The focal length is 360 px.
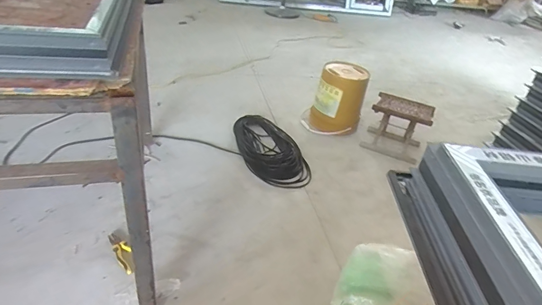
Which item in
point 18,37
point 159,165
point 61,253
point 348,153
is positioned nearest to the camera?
point 18,37

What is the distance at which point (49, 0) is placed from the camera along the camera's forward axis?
106.2cm

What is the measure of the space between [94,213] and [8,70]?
0.824 meters

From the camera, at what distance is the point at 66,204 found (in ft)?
4.392

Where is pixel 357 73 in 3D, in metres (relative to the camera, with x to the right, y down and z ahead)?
(0.483, -0.443, 2.023)

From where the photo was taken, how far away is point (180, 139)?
5.940 feet

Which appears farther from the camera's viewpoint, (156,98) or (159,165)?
(156,98)

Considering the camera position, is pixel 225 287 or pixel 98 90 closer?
pixel 98 90

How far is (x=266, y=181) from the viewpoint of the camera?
5.408ft

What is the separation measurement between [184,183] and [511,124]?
5.840ft

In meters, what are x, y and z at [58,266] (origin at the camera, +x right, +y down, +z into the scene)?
(-0.684, 0.367, 1.159)

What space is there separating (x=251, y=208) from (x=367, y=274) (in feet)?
2.093

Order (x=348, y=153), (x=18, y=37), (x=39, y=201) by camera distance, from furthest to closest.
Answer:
(x=348, y=153), (x=39, y=201), (x=18, y=37)

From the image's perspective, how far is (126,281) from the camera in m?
1.146

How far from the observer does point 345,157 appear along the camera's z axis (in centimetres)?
197.6

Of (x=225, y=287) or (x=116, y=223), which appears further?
(x=116, y=223)

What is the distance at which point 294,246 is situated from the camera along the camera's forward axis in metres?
1.384

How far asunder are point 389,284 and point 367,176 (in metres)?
0.805

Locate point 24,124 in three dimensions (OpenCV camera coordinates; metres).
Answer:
(-1.016, -0.115, 1.489)

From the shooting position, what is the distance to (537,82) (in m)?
1.875

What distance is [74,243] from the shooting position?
1231mm

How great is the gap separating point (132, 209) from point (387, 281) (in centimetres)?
66.2

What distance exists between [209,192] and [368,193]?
0.696 meters
